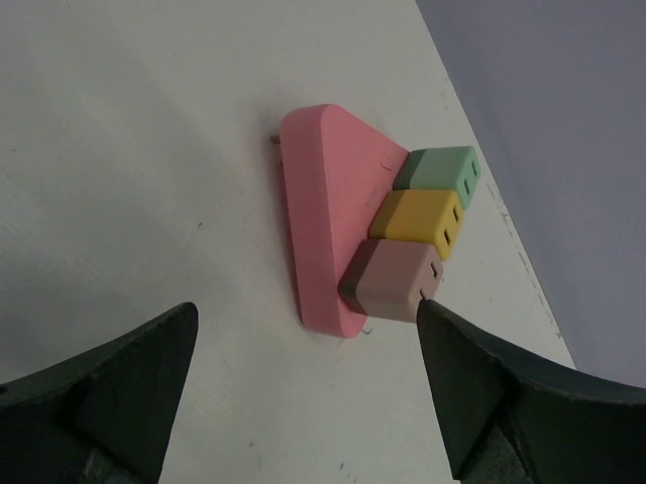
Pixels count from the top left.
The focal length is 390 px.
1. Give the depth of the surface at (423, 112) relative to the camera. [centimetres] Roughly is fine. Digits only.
36
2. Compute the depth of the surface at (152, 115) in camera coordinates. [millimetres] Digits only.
193
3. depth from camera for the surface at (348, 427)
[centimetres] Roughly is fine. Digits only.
27
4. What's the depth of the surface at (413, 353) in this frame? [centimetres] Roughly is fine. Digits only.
32
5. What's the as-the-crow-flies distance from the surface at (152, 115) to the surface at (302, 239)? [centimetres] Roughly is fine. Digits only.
10
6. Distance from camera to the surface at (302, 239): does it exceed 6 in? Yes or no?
Yes
